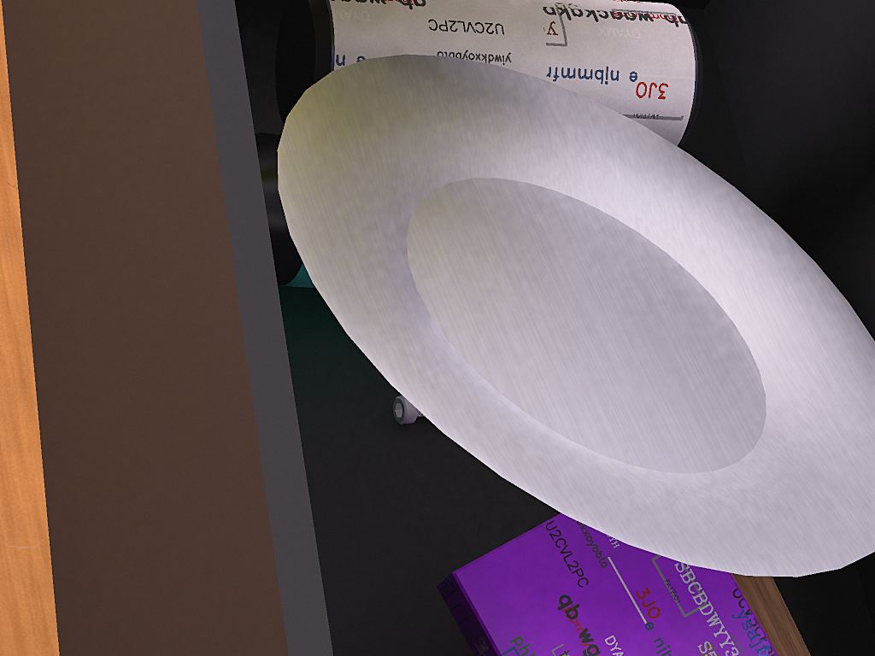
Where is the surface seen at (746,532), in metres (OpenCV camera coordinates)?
(0.082, 0.054, 0.600)

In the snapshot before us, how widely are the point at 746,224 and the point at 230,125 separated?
8.55 inches

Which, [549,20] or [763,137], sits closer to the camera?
[549,20]

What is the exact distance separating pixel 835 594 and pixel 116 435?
286 millimetres

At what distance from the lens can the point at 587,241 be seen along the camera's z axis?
2.253ft

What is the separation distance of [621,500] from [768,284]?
147 millimetres

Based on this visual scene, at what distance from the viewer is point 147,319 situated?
60.7cm

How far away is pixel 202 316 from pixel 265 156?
16.8 cm

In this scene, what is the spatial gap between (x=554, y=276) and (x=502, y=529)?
0.117 metres

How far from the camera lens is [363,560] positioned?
2.358ft

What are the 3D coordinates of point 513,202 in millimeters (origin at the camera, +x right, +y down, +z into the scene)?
(23, -38, 683)

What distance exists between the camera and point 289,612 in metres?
0.504

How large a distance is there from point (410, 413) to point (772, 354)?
0.127 metres

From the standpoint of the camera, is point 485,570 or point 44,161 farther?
point 44,161

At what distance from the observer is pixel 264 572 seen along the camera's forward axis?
51.5cm

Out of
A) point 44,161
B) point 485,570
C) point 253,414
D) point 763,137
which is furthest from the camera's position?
point 763,137

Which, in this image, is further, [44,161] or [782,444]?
[44,161]

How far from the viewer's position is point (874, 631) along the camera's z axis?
78.7 centimetres

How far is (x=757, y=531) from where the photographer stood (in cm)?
60.3

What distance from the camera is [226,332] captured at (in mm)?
549

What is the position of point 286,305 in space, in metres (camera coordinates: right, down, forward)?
(-0.050, -0.008, 0.758)

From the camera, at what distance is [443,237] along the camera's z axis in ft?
2.131

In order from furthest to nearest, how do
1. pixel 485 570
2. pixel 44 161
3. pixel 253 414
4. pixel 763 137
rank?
1. pixel 763 137
2. pixel 44 161
3. pixel 485 570
4. pixel 253 414
